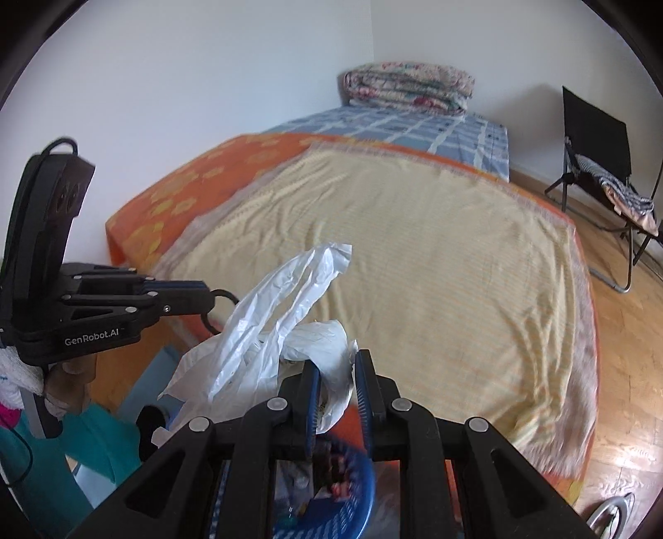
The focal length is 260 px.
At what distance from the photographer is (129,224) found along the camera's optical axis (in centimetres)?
49.4

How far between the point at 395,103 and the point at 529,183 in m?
0.983

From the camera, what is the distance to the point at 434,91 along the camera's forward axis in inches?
38.82

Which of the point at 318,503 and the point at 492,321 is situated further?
the point at 318,503

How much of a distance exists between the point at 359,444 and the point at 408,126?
1.089 meters

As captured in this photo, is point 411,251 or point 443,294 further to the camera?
point 411,251

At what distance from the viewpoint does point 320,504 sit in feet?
1.112

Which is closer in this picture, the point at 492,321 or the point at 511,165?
the point at 492,321

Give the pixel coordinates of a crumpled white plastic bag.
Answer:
[269, 314]

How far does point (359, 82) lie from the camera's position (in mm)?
1130

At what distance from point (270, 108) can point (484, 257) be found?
1.124 m

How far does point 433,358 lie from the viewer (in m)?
0.224

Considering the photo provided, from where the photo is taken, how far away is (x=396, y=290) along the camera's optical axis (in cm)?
27.5

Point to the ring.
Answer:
(226, 293)

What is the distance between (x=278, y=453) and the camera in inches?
2.61

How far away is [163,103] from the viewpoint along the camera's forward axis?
544 mm

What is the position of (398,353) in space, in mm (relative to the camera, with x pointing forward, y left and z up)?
(231, -61, -61)

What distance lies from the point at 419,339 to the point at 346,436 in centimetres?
11.5

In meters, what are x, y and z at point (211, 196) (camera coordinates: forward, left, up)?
(0.488, 0.270, 0.201)
